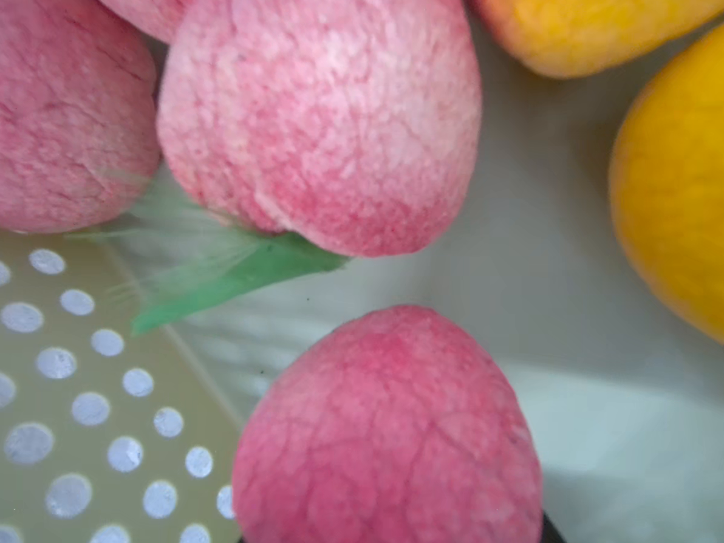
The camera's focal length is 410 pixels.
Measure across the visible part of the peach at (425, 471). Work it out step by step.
Physical span ≈ 5.2 cm
Endpoints: (233, 471), (540, 471)
Apparent span = 540 - 233 = 307 px
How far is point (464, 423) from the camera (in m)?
0.066
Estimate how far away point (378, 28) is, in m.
0.064
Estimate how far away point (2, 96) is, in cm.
8.9
